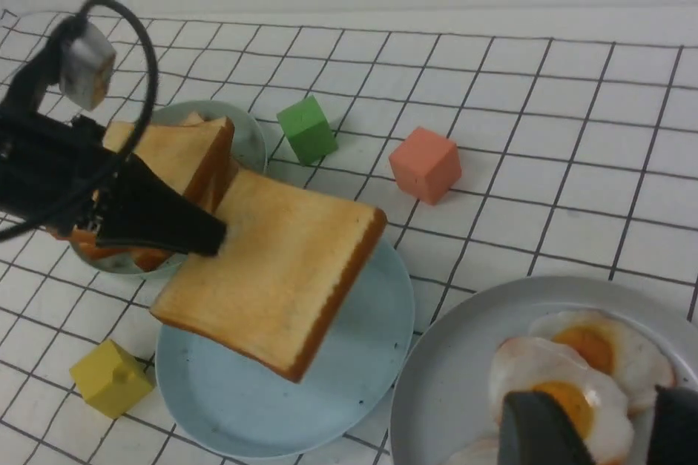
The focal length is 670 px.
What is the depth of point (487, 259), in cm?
45.7
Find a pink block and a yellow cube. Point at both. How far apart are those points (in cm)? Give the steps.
Pink block: at (425, 158), depth ≈ 47.5 cm
Yellow cube: at (108, 377), depth ≈ 45.8 cm
Gap in the image plane ≈ 26.5 cm
Depth gap = 47.5 - 45.8 = 1.7 cm
Straight-line distance = √(gap in the image plane² + depth gap²) = √(26.5² + 1.7²) = 26.6 cm
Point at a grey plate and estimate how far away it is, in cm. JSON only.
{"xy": [441, 420], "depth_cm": 40.5}
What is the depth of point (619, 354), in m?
0.387
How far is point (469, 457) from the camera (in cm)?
38.2
